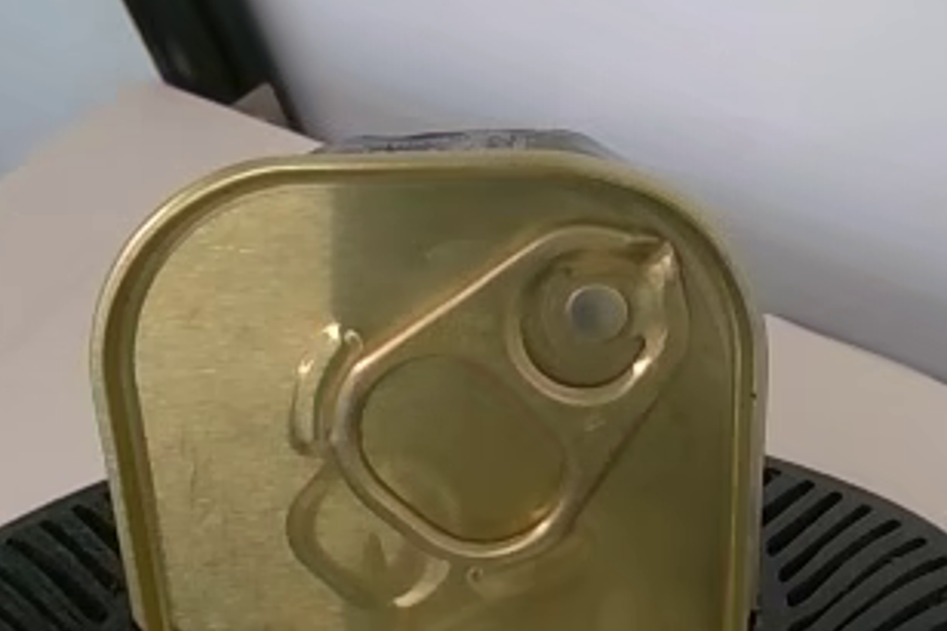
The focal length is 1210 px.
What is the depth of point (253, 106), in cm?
61.3
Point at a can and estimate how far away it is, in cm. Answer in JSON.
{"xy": [431, 423], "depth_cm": 9.2}
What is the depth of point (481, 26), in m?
0.48
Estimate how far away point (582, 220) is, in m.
0.09
